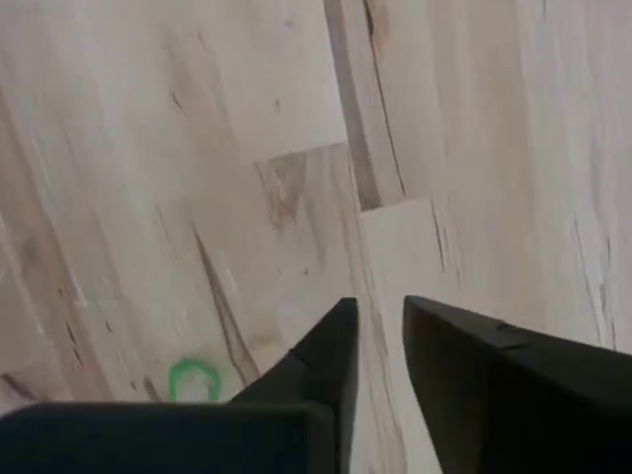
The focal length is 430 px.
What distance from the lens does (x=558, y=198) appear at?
0.680 feet

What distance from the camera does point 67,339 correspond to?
0.568 ft

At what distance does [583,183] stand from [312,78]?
0.482ft

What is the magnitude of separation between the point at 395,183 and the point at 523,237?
0.07 metres

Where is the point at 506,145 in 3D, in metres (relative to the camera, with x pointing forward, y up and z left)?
(0.196, 0.043, -0.090)

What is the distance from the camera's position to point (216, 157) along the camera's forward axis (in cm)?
17.2

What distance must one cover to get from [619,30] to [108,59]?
23.0 cm

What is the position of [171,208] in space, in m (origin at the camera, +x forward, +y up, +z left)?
(0.172, 0.011, 0.057)

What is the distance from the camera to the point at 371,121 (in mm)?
182

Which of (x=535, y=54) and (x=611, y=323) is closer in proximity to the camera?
(x=535, y=54)

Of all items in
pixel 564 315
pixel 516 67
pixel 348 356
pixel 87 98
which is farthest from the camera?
pixel 564 315

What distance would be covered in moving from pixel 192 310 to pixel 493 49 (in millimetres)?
175

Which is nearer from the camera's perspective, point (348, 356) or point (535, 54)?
point (348, 356)

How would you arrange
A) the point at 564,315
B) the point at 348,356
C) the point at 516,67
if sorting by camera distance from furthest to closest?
1. the point at 564,315
2. the point at 516,67
3. the point at 348,356

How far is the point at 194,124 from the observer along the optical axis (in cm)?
16.8

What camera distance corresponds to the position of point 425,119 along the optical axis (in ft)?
0.61

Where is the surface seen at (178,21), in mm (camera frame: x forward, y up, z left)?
(161, 80, 51)

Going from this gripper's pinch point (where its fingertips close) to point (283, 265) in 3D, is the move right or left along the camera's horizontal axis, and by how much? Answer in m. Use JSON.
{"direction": "left", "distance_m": 0.030}

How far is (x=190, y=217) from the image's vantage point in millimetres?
174

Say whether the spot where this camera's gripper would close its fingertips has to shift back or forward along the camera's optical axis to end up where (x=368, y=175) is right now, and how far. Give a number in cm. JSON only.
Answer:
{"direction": "forward", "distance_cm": 7.7}

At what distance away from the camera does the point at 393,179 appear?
18.8cm

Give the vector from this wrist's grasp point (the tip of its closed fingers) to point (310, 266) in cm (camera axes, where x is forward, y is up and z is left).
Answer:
(7.9, 0.6, 1.9)

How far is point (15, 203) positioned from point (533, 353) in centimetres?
17.7

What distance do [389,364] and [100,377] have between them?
12.6 centimetres

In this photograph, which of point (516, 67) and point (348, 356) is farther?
point (516, 67)

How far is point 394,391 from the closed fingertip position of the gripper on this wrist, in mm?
116

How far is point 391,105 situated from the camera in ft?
0.60
